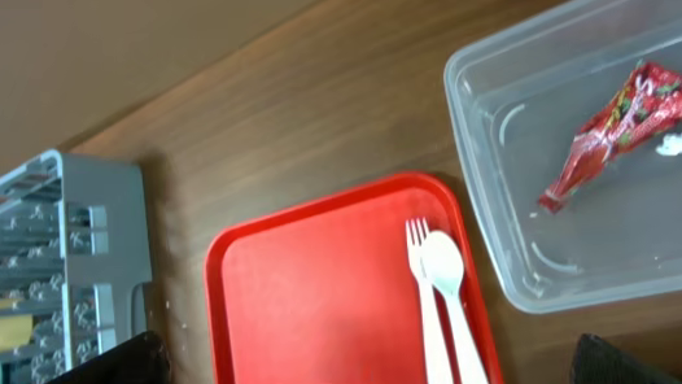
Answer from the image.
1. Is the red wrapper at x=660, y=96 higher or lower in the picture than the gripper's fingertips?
The red wrapper at x=660, y=96 is higher in the picture.
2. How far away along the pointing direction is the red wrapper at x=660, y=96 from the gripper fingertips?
Close to 0.244 m.
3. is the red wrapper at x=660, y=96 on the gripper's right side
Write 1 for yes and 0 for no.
1
